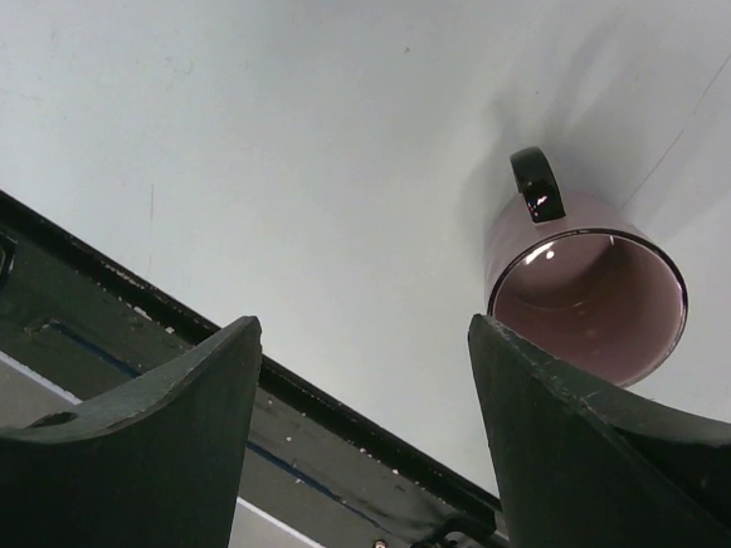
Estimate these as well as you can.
<question>Ranking the spot at pixel (141, 319) and the spot at pixel (412, 57) by distance from the camera, which comes out farther?</question>
<answer>The spot at pixel (141, 319).</answer>
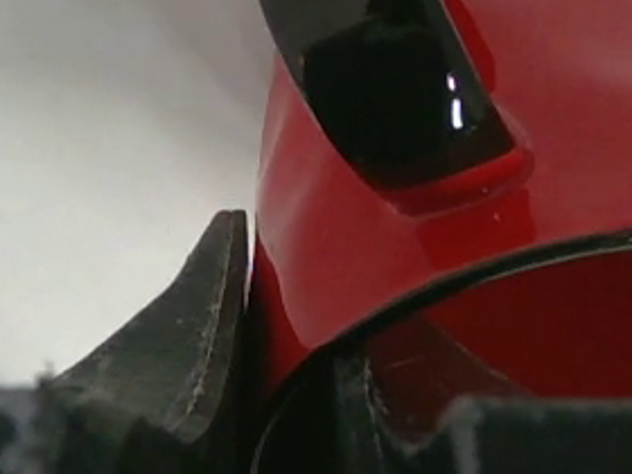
<question>Ranking the spot at pixel (538, 323) and the spot at pixel (100, 224) by distance from the camera, which comes out farther?</question>
<answer>The spot at pixel (100, 224).</answer>
